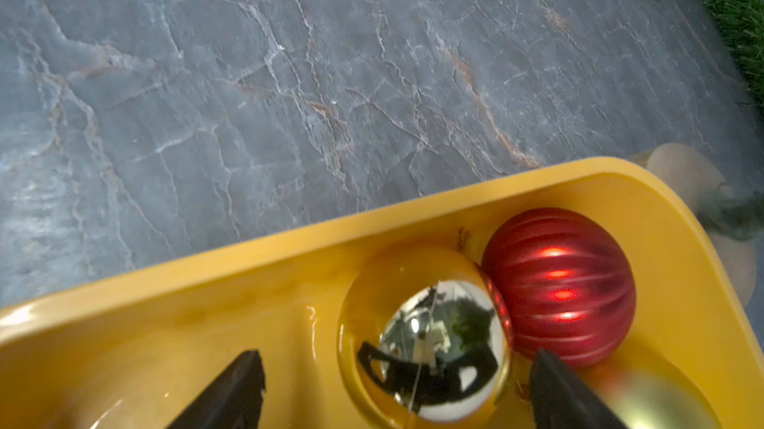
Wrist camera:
fingertips—the shiny pale gold ornament @ (646, 390) distance? -> Around 0.097 meters, I'd say.
In the end effector's frame, what displacement reaches the red bauble @ (554, 261)? -> 0.057 meters right, 0.004 meters up and 0.038 meters forward to reach the red bauble @ (554, 261).
sideways move needed to align with the shiny gold bauble @ (424, 347)? -> 0.008 meters right.
How far forward is the shiny gold bauble @ (424, 347), measured from the fingertips along where the gripper points? -> Something like 0.007 meters.
